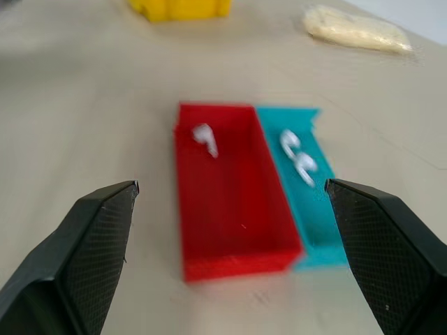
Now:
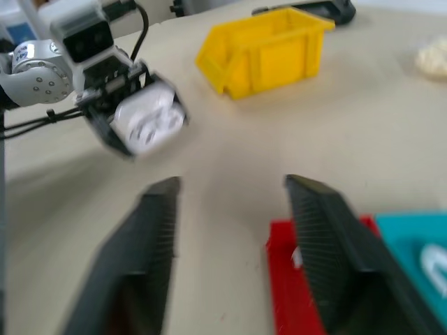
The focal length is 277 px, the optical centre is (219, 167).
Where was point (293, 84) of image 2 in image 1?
[206, 20]
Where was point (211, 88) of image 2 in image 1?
[129, 10]
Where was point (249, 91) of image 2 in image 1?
[166, 16]
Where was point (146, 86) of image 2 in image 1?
out of view
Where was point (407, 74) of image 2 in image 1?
[295, 29]
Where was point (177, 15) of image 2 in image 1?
out of view
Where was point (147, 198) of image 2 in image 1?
on the gripper
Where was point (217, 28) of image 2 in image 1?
out of view
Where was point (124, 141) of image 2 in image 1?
moved
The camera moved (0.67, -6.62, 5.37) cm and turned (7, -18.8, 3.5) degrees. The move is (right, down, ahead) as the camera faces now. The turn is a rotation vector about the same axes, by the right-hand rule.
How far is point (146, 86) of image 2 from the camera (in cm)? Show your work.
In image 1: out of view, so can't triangulate
Depth: about 24.7 cm
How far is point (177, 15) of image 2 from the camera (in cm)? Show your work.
In image 1: out of view, so can't triangulate
Depth: about 110.9 cm
